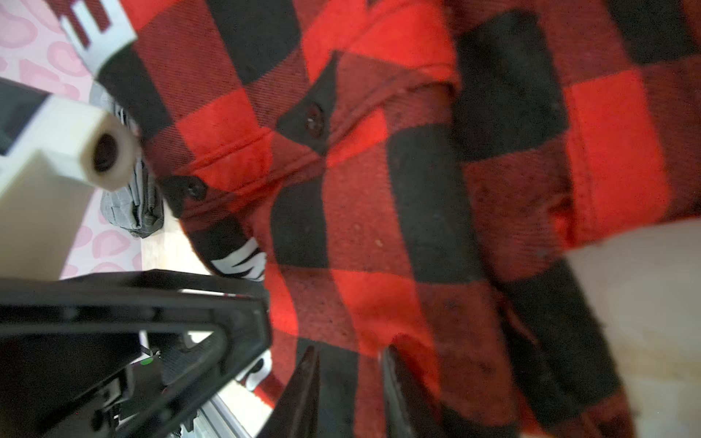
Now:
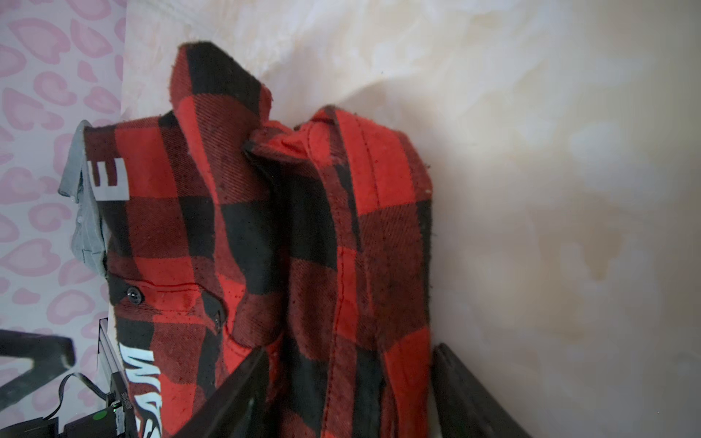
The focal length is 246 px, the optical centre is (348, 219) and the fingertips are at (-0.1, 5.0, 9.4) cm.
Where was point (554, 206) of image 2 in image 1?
out of view
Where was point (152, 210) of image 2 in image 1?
[170, 33]
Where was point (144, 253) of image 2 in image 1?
[185, 106]
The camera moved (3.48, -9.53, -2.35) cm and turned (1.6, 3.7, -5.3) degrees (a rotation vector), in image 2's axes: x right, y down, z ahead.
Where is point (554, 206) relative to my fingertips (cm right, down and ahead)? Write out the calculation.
Same point in image 1: out of view, so can't triangulate
Estimated depth ≈ 7.6 cm
Right of the camera = (x − centre x) × depth ÷ focal length = (554 − 348) × 7.6 ÷ 246 = 6.4 cm
Down from the camera = (y − centre y) × depth ÷ focal length = (206 − 219) × 7.6 ÷ 246 = -0.4 cm
From the fingertips = (right, down, depth) − fingertips = (6.4, -0.4, 7.6) − (-0.1, 5.0, 9.4) = (6.5, -5.4, -1.8) cm
Between the fingers? no
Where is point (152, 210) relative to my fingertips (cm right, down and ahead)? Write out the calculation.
Same point in image 1: (170, 33)
Lens distortion: small
With the camera's turn undone = (170, 33) rotated by (-1.6, -3.7, 5.3) degrees = (167, 18)
Disparity in y = 18 − 210 = -192 px
Pixels from centre = 18 − 219 = -201 px
Depth = (focal length × move down − pixels from centre × move ahead) ÷ disparity = (246 × (-9.53) − (-201) × (-2.35)) ÷ (-192) = (-2344.38 − 472.35) ÷ (-192) = -2816.73 ÷ (-192) = 14.7 cm
Right of the camera = (x − centre x) × depth ÷ focal length = (152 − 348) × 14.7 ÷ 246 = -11.7 cm
Down from the camera = (y − centre y) × depth ÷ focal length = (210 − 219) × 14.7 ÷ 246 = -0.5 cm
From the fingertips = (right, down, depth) − fingertips = (-11.7, -0.5, 14.7) − (-0.1, 5.0, 9.4) = (-11.6, -5.5, 5.3) cm
Between the fingers? no
